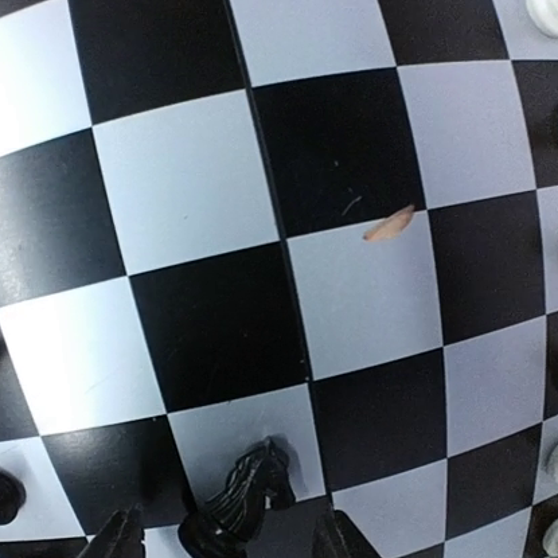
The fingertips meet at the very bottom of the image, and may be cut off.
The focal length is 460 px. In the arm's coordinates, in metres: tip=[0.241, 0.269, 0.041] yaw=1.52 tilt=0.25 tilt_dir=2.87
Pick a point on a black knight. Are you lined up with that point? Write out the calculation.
Black knight: at (237, 504)
Spot straight below the gripper: (228, 533)
Gap right in the picture ≈ 0.003 m
Gap up in the picture ≈ 0.008 m
Picture right, in the arm's axes = (cos(yaw), sin(yaw)) = (cos(1.52), sin(1.52)) = (0.051, 0.999)
Picture up, in the arm's axes = (-sin(yaw), cos(yaw)) = (-0.999, 0.051)
Move = gap right × picture right + gap up × picture up = 0.003 × (0.051, 0.999) + 0.008 × (-0.999, 0.051) = (-0.008, 0.003) m
Goal = tip + move = (0.241, 0.269) + (-0.008, 0.003) = (0.233, 0.272) m
Distance to move = √((-0.008)² + 0.003²) = 0.009 m
Lined up (within 0.02 m)? 0.009 < 0.02, so yes
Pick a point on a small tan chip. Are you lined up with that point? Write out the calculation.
Small tan chip: at (390, 223)
Spot straight below the gripper: (228, 533)
Gap right in the picture ≈ 0.036 m
Gap up in the picture ≈ 0.067 m
Picture right, in the arm's axes = (cos(yaw), sin(yaw)) = (cos(1.52), sin(1.52)) = (0.051, 0.999)
Picture up, in the arm's axes = (-sin(yaw), cos(yaw)) = (-0.999, 0.051)
Move = gap right × picture right + gap up × picture up = 0.036 × (0.051, 0.999) + 0.067 × (-0.999, 0.051) = (-0.065, 0.039) m
Goal = tip + move = (0.241, 0.269) + (-0.065, 0.039) = (0.176, 0.308) m
Distance to move = √((-0.065)² + 0.039²) = 0.076 m
Lined up (within 0.02 m)? 0.076 ≥ 0.02, so no
